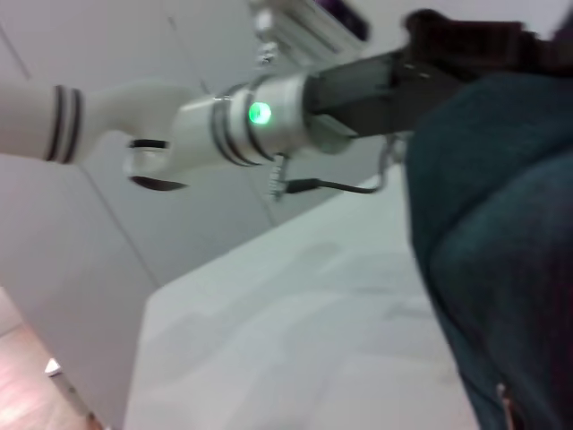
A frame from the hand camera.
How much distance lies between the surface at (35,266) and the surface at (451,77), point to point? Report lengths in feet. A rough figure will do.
About 5 feet
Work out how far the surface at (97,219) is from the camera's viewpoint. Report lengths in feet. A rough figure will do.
About 5 feet
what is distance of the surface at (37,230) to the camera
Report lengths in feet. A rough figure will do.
About 5 feet
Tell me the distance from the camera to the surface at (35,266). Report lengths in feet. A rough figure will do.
About 5 feet
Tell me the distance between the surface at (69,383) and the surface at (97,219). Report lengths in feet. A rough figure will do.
About 2 feet
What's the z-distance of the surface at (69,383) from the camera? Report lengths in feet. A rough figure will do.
About 6 feet
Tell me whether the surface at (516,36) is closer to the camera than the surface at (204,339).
Yes
